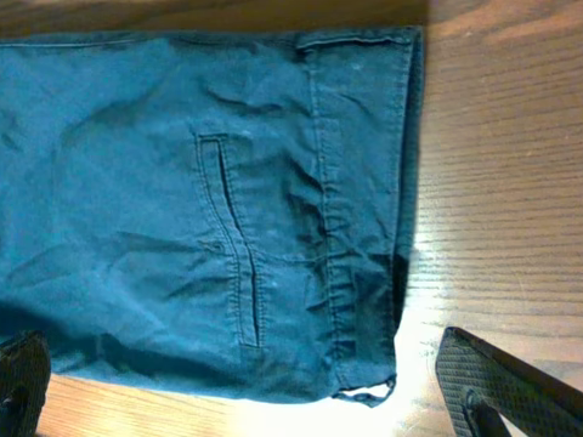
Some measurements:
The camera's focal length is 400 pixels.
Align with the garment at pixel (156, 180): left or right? left
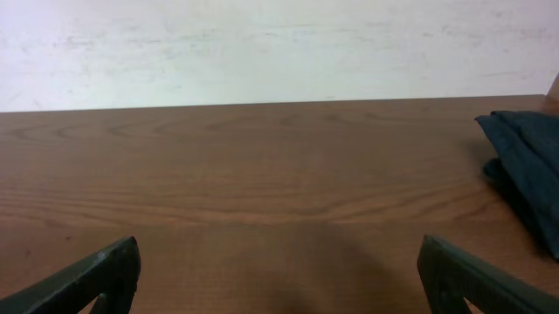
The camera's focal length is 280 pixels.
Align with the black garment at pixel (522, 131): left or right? right
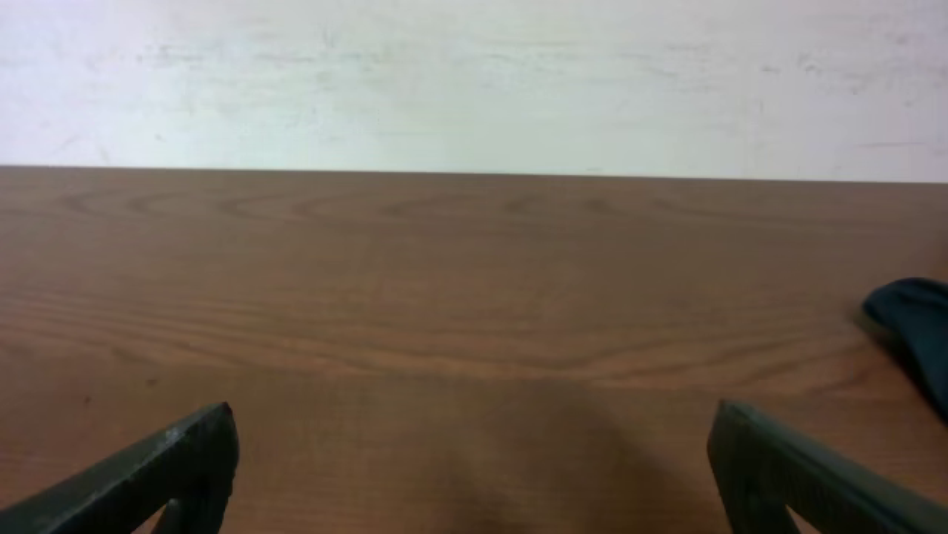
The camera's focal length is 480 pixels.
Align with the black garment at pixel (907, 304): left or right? right
